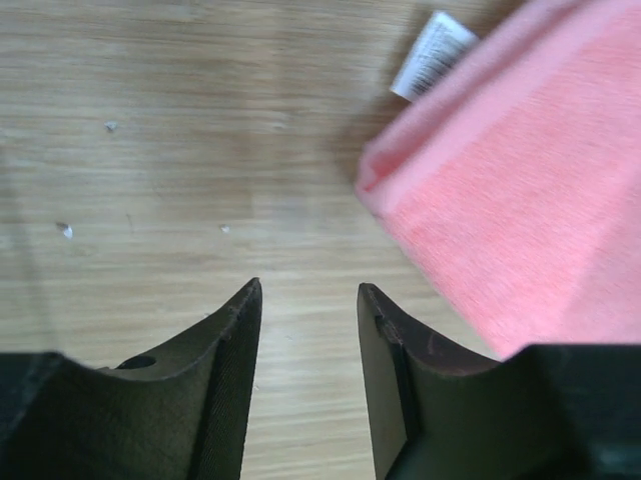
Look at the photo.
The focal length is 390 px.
The spot at <147, 310> vs the spot at <591, 92>: is the first one farther from the camera? (yes/no)
yes
i need the depth for the spot at <243, 298>
(in cm) Leave out the unit.
12.3
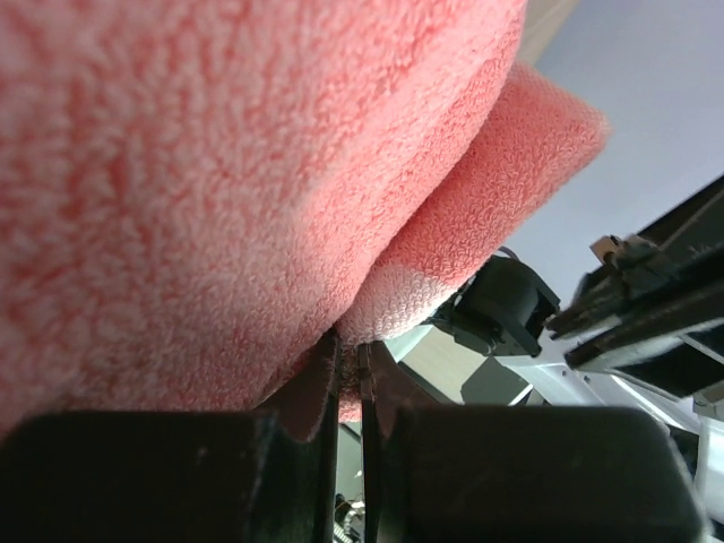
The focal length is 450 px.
The spot at <574, 483> vs the spot at <610, 337>: is the first one farther from the camera? (yes/no)
no
i need the depth for the spot at <675, 122>
(in cm) Leave out the unit.
52.4
